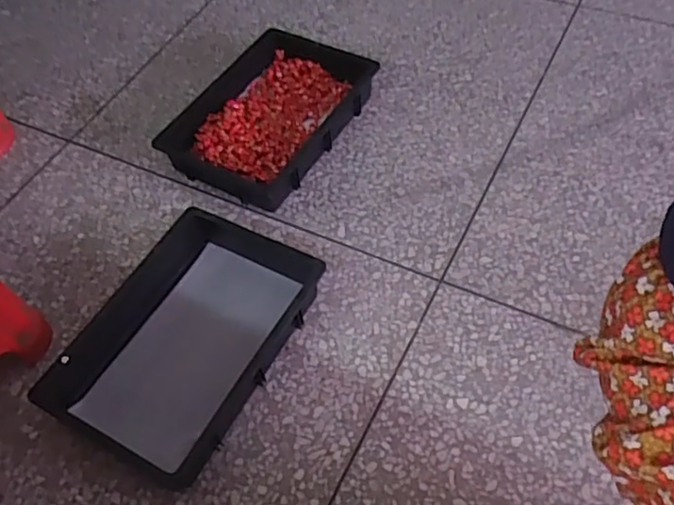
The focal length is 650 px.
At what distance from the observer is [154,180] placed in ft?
4.39

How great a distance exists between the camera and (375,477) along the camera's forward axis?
1.01m

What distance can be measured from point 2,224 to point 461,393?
0.98 m

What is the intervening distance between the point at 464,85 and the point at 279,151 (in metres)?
0.45

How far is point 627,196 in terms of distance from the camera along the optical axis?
1268 millimetres

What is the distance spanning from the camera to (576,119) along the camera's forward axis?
1.38 metres

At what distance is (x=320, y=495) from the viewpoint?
3.296 feet

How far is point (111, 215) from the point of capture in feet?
4.33

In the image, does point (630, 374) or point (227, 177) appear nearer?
point (630, 374)

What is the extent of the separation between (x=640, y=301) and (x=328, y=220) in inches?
41.43

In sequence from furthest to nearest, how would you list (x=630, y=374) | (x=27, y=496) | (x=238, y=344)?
1. (x=238, y=344)
2. (x=27, y=496)
3. (x=630, y=374)

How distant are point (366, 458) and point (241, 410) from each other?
0.728 feet

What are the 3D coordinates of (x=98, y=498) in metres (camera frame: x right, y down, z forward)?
(-0.375, 0.388, 1.016)

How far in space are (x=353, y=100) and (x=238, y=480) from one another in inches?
32.39

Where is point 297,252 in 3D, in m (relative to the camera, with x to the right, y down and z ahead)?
(-0.074, -0.001, 1.204)

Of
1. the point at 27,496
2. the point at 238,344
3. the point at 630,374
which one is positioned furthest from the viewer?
the point at 238,344

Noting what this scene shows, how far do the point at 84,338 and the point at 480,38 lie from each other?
1.09 metres

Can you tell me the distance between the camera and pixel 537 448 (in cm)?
102.0

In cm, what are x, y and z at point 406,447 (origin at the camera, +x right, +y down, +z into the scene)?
(11.2, 31.4, 103.6)

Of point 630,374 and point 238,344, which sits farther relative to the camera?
point 238,344

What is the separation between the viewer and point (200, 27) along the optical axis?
1.66 meters

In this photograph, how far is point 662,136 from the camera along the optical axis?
1341 millimetres

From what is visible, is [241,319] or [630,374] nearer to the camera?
[630,374]
